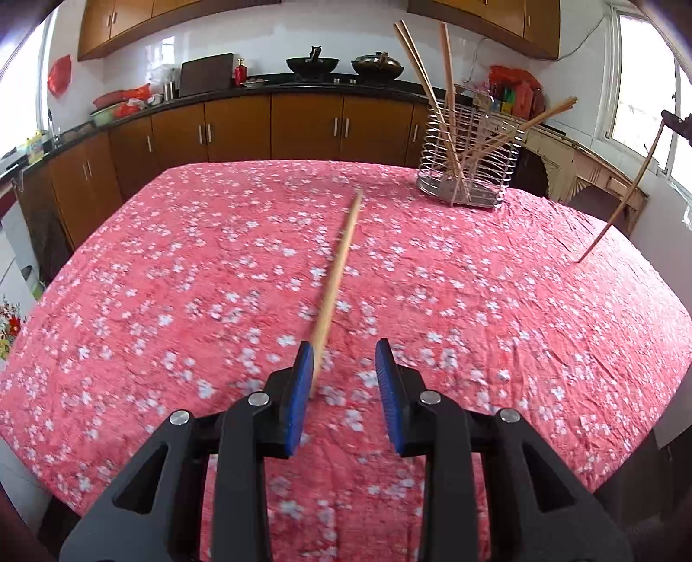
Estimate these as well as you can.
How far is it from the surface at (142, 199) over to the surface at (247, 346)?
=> 303 mm.
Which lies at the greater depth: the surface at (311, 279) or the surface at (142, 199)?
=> The surface at (142, 199).
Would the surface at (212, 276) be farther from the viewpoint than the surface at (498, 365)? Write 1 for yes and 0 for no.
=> 1
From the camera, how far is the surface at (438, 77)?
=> 1414 mm.
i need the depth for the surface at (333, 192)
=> 313 mm.
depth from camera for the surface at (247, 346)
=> 143 mm.
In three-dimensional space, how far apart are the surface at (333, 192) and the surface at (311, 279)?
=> 163 mm.
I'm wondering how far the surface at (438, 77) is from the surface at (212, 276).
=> 2055 mm.
